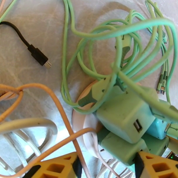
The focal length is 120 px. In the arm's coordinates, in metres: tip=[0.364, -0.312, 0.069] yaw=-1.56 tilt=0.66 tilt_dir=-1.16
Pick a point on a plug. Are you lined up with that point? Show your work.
Plug: at (120, 146)
Going straight down, the gripper lands at: (109, 154)
Gap right in the picture: about 0.008 m
Gap up in the picture: about 0.006 m
Picture right, in the arm's axes = (cos(yaw), sin(yaw)) = (cos(-1.56), sin(-1.56)) = (0.011, -1.000)
Picture up, in the arm's axes = (-sin(yaw), cos(yaw)) = (1.000, 0.011)
Move = gap right * picture right + gap up * picture up = 0.008 * (0.011, -1.000) + 0.006 * (1.000, 0.011) = (0.006, -0.008) m
Target = tip + move = (0.364, -0.312) + (0.006, -0.008) = (0.370, -0.320) m
Distance to move = sqrt(0.006^2 + (-0.008)^2) = 0.010 m
Lined up (within 0.02 m)? 0.010 < 0.02, so yes
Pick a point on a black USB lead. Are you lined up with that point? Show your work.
Black USB lead: at (38, 55)
Going straight down, the gripper lands at: (109, 154)
Gap right in the picture: about -0.038 m
Gap up in the picture: about 0.078 m
Picture right, in the arm's axes = (cos(yaw), sin(yaw)) = (cos(-1.56), sin(-1.56)) = (0.011, -1.000)
Picture up, in the arm's axes = (-sin(yaw), cos(yaw)) = (1.000, 0.011)
Move = gap right * picture right + gap up * picture up = -0.038 * (0.011, -1.000) + 0.078 * (1.000, 0.011) = (0.078, 0.039) m
Target = tip + move = (0.364, -0.312) + (0.078, 0.039) = (0.442, -0.273) m
Distance to move = sqrt(0.078^2 + 0.039^2) = 0.087 m
Lined up (within 0.02 m)? 0.087 >= 0.02, so no
